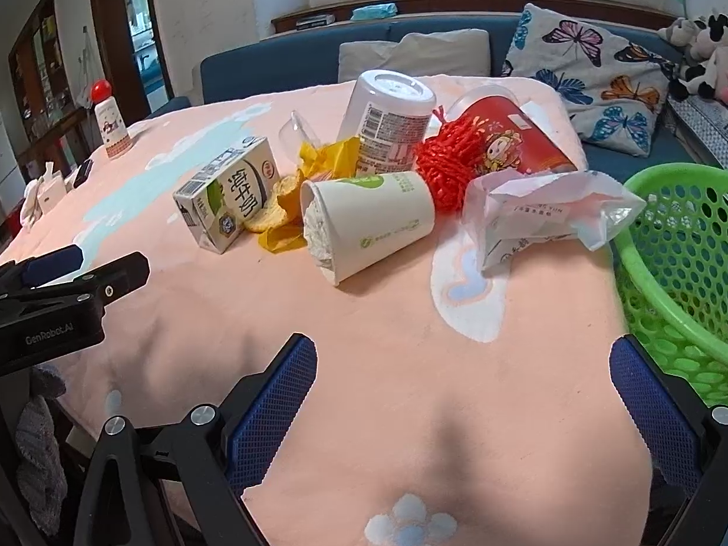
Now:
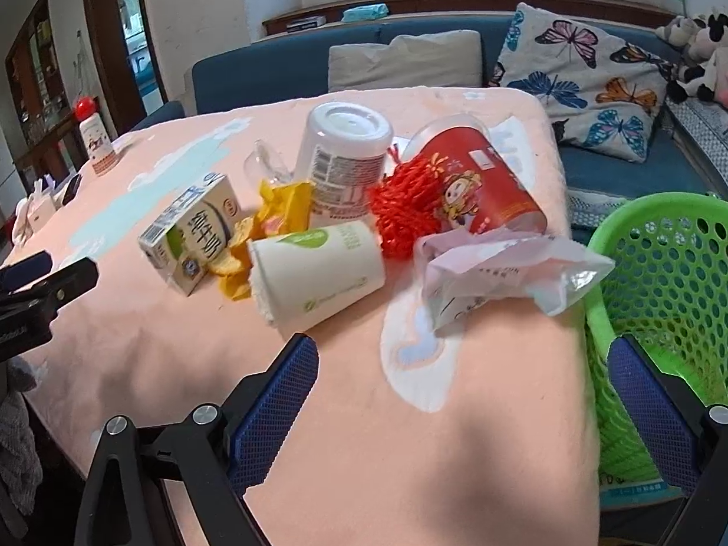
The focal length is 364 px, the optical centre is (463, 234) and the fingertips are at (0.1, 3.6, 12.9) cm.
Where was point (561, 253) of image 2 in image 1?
[602, 188]
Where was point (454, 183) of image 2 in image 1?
[495, 141]
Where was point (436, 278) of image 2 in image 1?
[493, 209]
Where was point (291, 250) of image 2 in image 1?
[351, 188]
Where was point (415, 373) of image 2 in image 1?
[467, 308]
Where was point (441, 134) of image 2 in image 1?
[479, 102]
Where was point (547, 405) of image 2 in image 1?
[595, 332]
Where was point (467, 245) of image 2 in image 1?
[522, 178]
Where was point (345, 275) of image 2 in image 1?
[400, 216]
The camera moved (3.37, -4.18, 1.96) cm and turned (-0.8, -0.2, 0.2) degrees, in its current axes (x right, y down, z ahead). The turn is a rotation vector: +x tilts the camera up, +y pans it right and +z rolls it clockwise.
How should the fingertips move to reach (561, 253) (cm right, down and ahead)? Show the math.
Same point in image 1: (602, 188)
Lens distortion: small
Corrected for the turn = (602, 188) rotated by (0.8, 0.2, -0.2) degrees = (604, 182)
Parallax in y = 182 − 253 = -71 px
Pixels from centre = 182 − 234 = -52 px
Depth = (focal length × move down − pixels from centre × move ahead) ÷ parallax = (364 × (-4.18) − (-52) × 1.96) ÷ (-71) = (-1521.52 − (-101.92)) ÷ (-71) = -1419.6 ÷ (-71) = 20.0 cm
Right of the camera = (x − centre x) × depth ÷ focal length = (561 − 463) × 20.0 ÷ 364 = 5.4 cm
Down from the camera = (y − centre y) × depth ÷ focal length = (253 − 234) × 20.0 ÷ 364 = 1.0 cm
From the fingertips = (right, down, depth) − fingertips = (5.4, 1.0, 20.0) − (0.1, 3.6, 12.9) = (5.3, -2.6, 7.1) cm
If I closed now, would that point be between the fingertips? no
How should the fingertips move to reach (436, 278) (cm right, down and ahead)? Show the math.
Same point in image 1: (493, 209)
Lens distortion: small
Corrected for the turn = (493, 209) rotated by (0.8, 0.2, -0.2) degrees = (494, 204)
Parallax in y = 204 − 278 = -74 px
Pixels from centre = 204 − 234 = -30 px
Depth = (focal length × move down − pixels from centre × move ahead) ÷ parallax = (364 × (-4.18) − (-30) × 1.96) ÷ (-74) = (-1521.52 − (-58.8)) ÷ (-74) = -1462.72 ÷ (-74) = 19.8 cm
Right of the camera = (x − centre x) × depth ÷ focal length = (436 − 463) × 19.8 ÷ 364 = -1.5 cm
Down from the camera = (y − centre y) × depth ÷ focal length = (278 − 234) × 19.8 ÷ 364 = 2.4 cm
From the fingertips = (right, down, depth) − fingertips = (-1.5, 2.4, 19.8) − (0.1, 3.6, 12.9) = (-1.6, -1.2, 6.9) cm
If I closed now, would that point be between the fingertips? no
